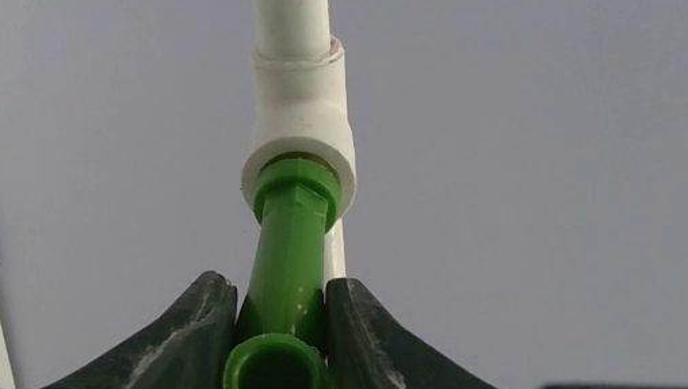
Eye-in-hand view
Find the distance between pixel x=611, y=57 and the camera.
0.632 m

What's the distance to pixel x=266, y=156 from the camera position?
0.183 m

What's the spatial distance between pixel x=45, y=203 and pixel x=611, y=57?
0.638 m

